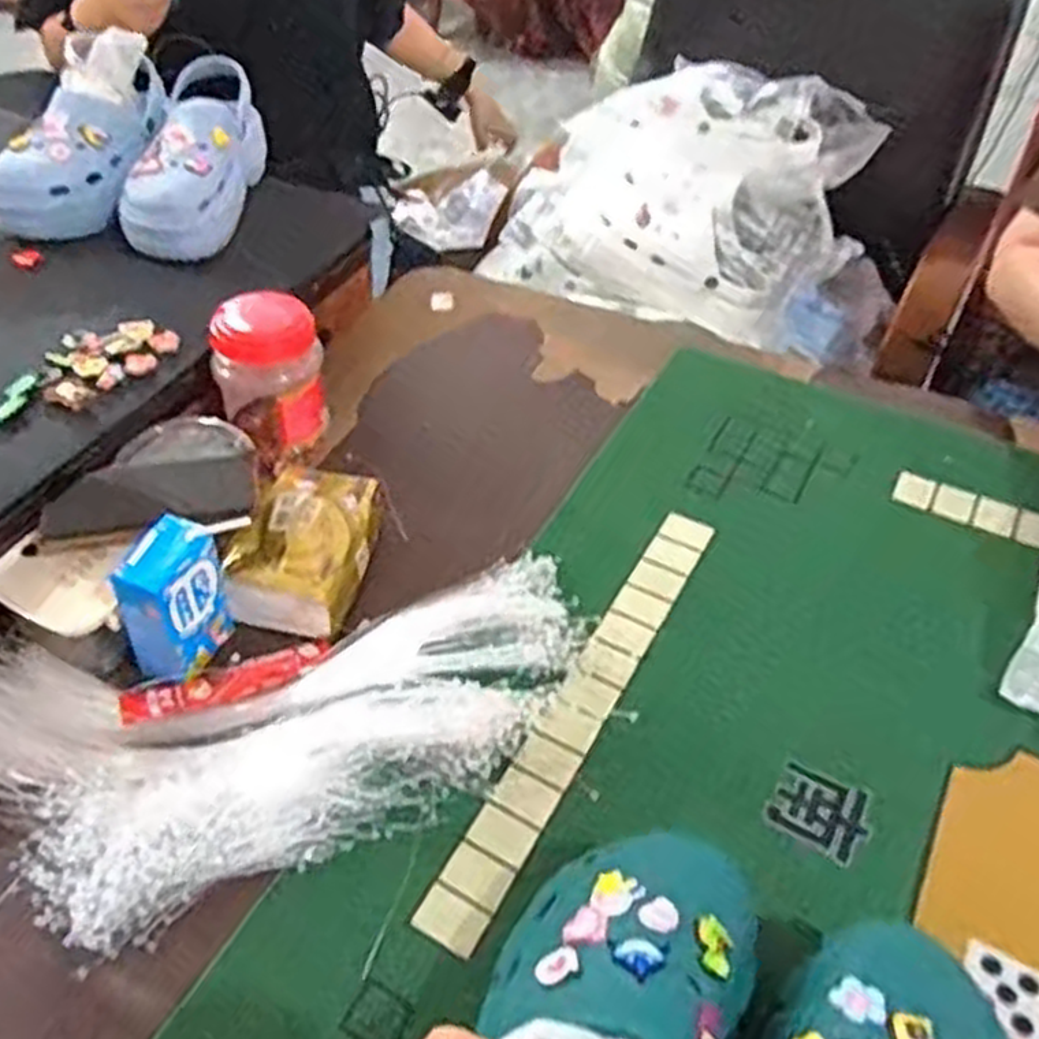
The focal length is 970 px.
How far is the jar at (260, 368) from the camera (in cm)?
86.5
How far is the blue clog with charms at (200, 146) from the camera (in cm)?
102.1
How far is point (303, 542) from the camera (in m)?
0.735
